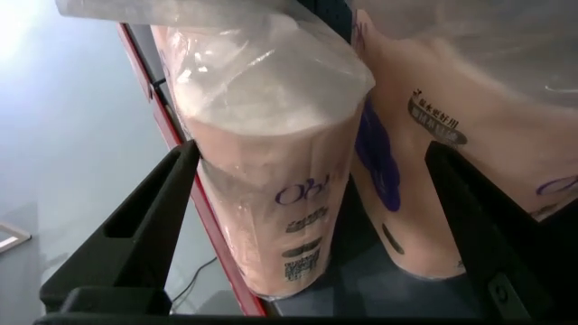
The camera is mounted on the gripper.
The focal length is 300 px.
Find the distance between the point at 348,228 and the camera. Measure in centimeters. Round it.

27 cm

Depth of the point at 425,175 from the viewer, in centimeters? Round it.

15 cm

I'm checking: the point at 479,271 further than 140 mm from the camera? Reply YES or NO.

NO

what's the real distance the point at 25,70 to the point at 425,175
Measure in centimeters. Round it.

268 cm

